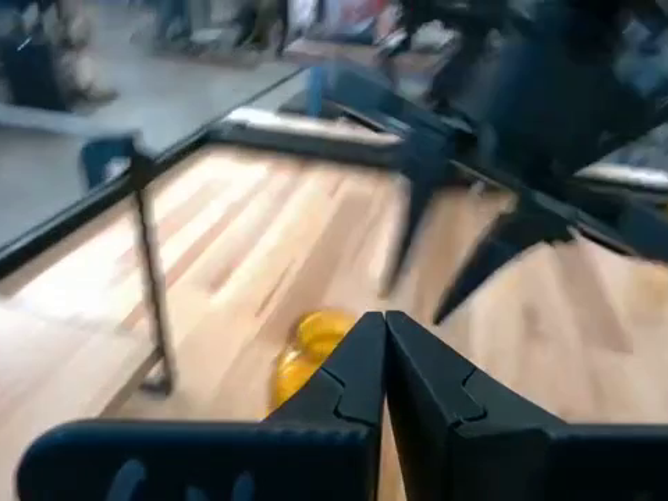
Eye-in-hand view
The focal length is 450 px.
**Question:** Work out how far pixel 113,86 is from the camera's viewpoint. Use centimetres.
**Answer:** 424.2cm

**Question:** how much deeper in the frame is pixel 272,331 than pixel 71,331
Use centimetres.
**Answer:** 7.7cm

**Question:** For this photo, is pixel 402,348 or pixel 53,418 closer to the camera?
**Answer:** Pixel 402,348

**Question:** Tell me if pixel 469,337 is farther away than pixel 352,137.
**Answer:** Nope

